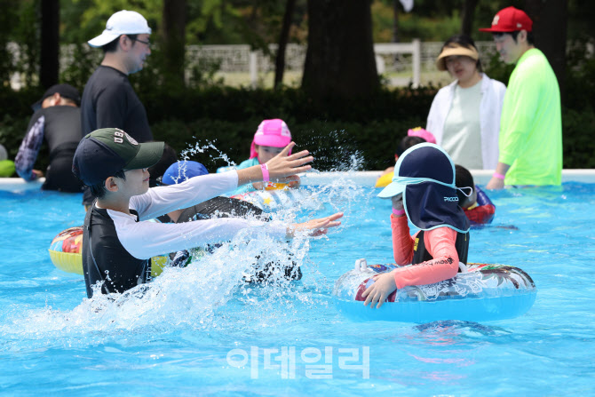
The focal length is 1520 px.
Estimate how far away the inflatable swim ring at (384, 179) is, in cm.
1678.1
